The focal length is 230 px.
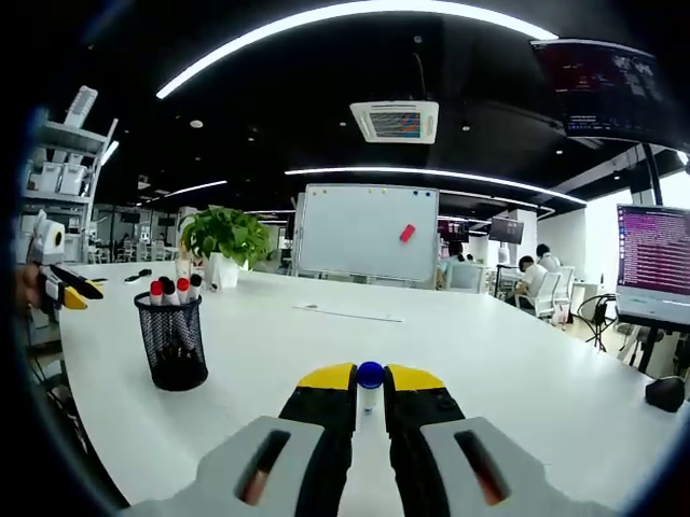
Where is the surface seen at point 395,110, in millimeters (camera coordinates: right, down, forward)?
(364, -1655, 2042)

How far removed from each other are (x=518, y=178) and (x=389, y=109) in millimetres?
3320

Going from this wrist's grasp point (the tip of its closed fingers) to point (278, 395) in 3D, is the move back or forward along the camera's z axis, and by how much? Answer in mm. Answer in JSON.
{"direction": "forward", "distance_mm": 78}

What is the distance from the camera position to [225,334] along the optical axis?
0.34 m

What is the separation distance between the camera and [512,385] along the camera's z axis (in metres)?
0.23

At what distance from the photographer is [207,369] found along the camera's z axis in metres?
0.21

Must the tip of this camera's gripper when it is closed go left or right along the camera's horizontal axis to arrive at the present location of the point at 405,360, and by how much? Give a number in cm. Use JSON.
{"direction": "right", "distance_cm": 5.8}

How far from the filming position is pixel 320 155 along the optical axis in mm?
3707

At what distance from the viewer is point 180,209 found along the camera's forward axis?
183.01 inches

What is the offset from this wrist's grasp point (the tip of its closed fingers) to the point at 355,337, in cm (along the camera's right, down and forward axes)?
(-2.3, 8.7, 28.7)

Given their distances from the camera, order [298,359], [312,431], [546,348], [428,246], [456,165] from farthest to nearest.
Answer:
[456,165] → [428,246] → [546,348] → [298,359] → [312,431]

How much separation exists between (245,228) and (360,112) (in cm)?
215.7

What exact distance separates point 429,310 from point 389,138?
271.6 centimetres

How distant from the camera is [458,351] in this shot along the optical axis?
0.36m

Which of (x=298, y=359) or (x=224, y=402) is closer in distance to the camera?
(x=224, y=402)

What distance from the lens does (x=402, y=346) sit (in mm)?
385

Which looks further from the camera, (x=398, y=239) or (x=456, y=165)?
(x=456, y=165)

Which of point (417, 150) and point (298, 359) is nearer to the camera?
point (298, 359)

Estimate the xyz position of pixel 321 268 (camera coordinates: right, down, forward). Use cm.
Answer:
(-26.4, 3.9, 150.0)

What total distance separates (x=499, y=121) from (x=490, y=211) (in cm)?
348.3

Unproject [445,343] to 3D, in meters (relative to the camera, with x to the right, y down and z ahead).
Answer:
(0.163, 0.156, 0.400)

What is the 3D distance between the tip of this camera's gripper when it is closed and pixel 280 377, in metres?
0.18

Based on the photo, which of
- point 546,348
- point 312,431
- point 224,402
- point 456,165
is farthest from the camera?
point 456,165

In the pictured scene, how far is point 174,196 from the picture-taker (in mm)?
4446

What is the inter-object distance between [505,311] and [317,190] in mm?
1344

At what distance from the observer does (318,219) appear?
1.50 meters

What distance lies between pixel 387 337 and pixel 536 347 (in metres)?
0.32
